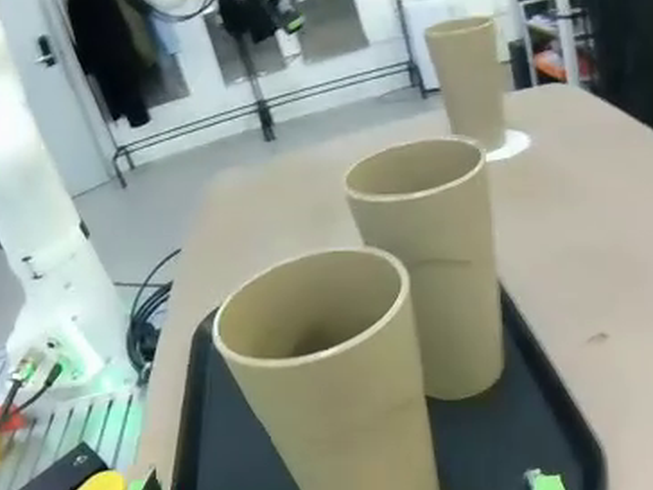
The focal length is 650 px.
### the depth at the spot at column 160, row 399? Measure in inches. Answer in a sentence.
The spot at column 160, row 399 has a depth from the camera of 20.0 in.

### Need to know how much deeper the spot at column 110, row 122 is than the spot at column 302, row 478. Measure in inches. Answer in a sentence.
Along the viewing axis, the spot at column 110, row 122 lies beyond the spot at column 302, row 478 by 139.0 in.

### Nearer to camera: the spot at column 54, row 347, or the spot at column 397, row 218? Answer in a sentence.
Between the spot at column 54, row 347 and the spot at column 397, row 218, the lens is nearest to the spot at column 397, row 218.

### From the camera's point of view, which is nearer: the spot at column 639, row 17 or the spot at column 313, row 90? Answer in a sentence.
Measured from the camera, the closer of the spot at column 639, row 17 and the spot at column 313, row 90 is the spot at column 639, row 17.

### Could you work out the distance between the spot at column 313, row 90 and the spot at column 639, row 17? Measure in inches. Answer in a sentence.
As the crow flies, the spot at column 313, row 90 to the spot at column 639, row 17 is 94.6 in.

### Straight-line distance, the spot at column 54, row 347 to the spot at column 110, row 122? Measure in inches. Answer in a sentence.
Going straight from the spot at column 54, row 347 to the spot at column 110, row 122 covers 130.0 in.

